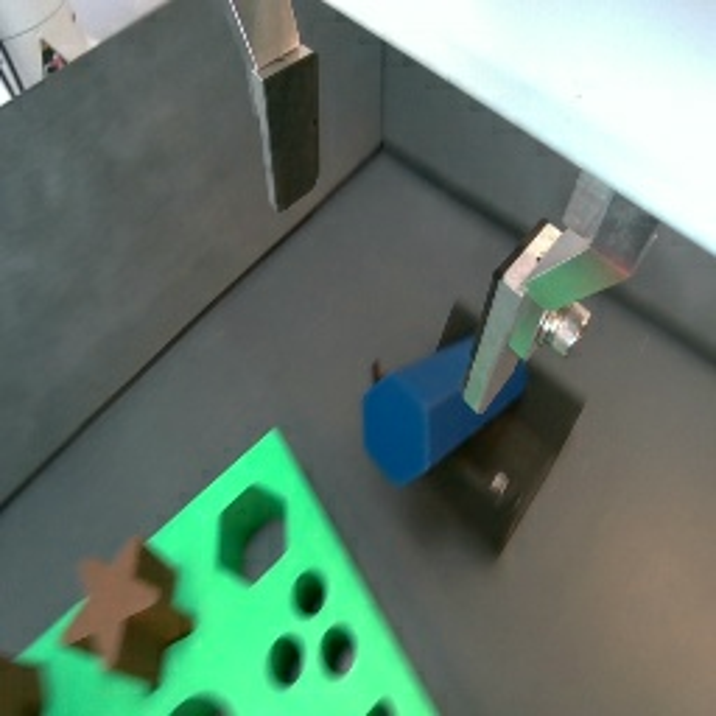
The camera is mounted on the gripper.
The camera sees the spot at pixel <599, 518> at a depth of 12.7 inches.
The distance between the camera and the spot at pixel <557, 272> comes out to 3.7 inches.
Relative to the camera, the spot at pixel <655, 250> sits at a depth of 15.1 inches.
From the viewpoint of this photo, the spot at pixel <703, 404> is 13.8 inches away.
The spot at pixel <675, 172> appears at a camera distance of 2.4 inches.
